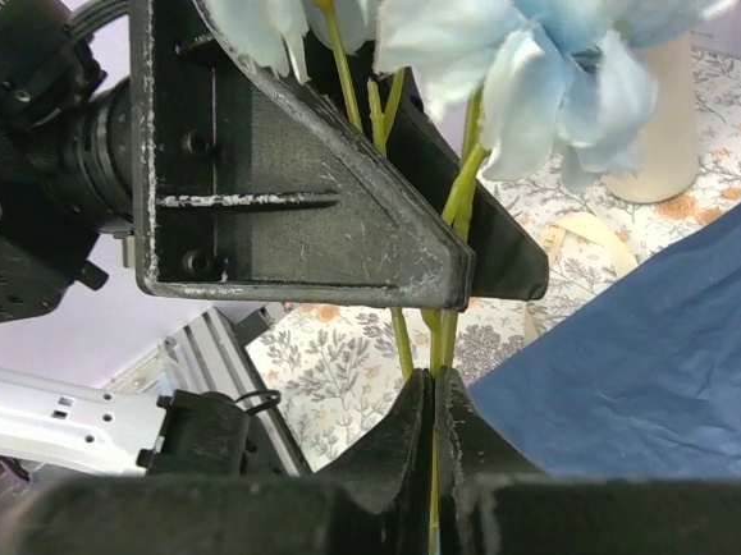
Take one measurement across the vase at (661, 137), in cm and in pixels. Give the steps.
True span ≈ 15.9 cm
Opposite edges: (642, 203), (691, 38)
Span in pixels = √((691 - 642)² + (203 - 38)²) = 172 px
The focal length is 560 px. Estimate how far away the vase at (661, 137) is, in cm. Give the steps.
Depth = focal length × true span / span in pixels = 560 × 15.9 / 172 = 51.8 cm
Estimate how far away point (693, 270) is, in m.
0.496
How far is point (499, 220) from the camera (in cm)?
14.5
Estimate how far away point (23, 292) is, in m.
0.234
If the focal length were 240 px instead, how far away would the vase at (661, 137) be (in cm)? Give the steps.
Depth = focal length × true span / span in pixels = 240 × 15.9 / 172 = 22.2 cm
